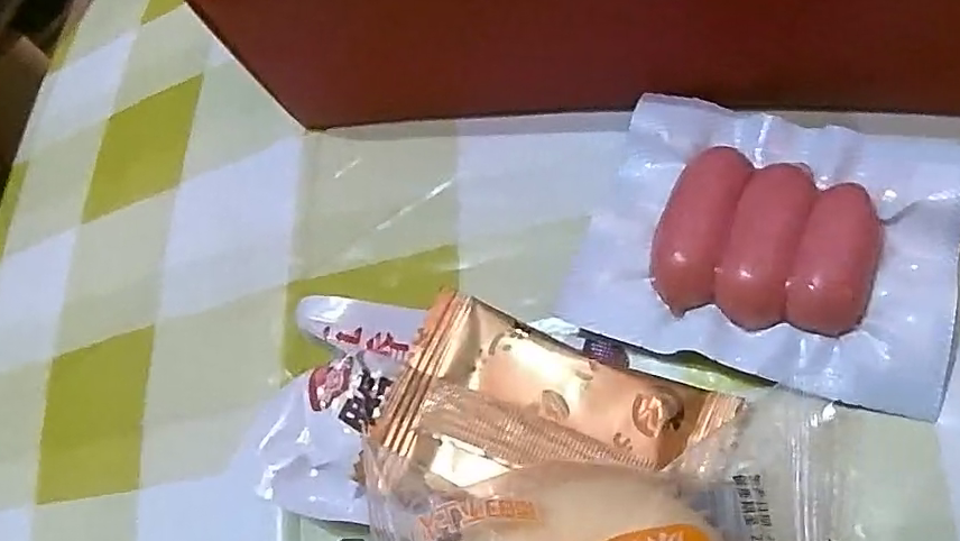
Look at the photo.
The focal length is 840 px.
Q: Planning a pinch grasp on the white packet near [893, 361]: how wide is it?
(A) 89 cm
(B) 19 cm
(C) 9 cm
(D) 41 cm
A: C
